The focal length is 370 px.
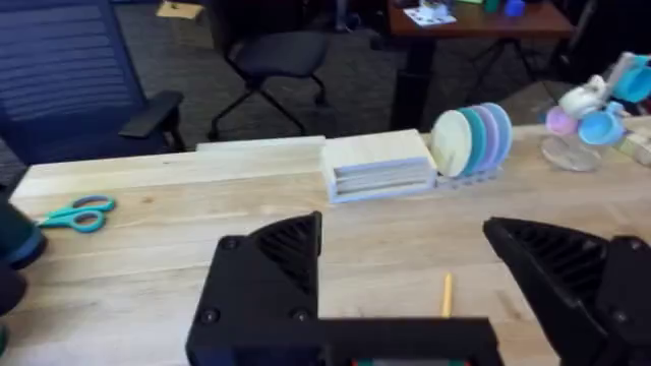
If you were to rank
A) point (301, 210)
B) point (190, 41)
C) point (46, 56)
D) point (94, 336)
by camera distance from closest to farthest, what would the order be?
1. point (94, 336)
2. point (301, 210)
3. point (46, 56)
4. point (190, 41)

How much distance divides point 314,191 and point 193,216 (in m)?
0.196

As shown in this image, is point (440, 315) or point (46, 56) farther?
point (46, 56)

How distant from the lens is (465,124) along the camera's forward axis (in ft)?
1.932

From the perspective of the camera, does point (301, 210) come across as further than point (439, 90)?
No

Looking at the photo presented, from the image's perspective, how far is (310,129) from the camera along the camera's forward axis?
1.998 metres

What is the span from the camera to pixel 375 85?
2.261 meters

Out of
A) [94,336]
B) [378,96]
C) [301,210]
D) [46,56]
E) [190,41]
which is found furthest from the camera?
[190,41]

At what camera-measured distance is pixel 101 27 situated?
3.574ft

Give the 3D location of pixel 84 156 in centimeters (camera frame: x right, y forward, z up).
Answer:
(-76.4, 119.1, 9.9)

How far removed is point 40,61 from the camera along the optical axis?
1085 mm

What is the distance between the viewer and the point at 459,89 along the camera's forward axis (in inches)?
87.23

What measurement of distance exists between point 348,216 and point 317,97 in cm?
165.8

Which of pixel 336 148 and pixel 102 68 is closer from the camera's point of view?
pixel 336 148

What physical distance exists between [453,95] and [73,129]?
1894mm

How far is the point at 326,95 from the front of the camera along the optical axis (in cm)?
219.8

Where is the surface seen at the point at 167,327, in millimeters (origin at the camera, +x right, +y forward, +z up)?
(-198, 472, -180)

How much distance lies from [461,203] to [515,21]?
0.960m

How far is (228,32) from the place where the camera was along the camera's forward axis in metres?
1.698

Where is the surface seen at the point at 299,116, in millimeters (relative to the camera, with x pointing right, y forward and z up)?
(-129, 2074, 394)

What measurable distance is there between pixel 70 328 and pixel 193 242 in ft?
0.593

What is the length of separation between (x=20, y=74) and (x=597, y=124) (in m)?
1.442

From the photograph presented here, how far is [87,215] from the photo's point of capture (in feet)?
1.936
